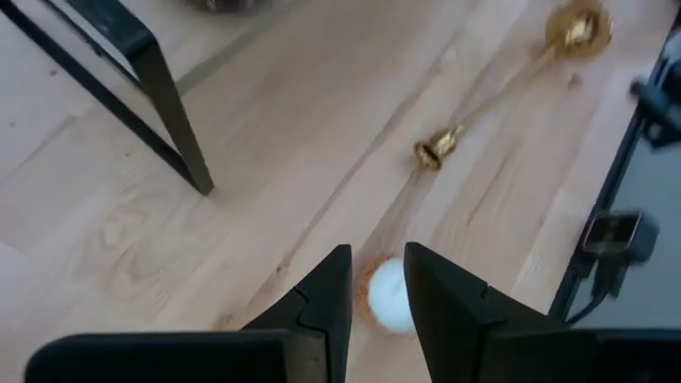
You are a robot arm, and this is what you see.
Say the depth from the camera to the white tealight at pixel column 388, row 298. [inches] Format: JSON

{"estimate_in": 10.1}

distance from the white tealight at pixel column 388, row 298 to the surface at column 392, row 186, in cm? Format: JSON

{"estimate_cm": 10.1}

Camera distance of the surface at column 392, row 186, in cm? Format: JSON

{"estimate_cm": 31.1}

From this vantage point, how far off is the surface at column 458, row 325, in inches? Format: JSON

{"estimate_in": 2.7}

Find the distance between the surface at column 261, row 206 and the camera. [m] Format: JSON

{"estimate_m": 0.277}

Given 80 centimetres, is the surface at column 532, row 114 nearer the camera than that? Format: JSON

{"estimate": true}

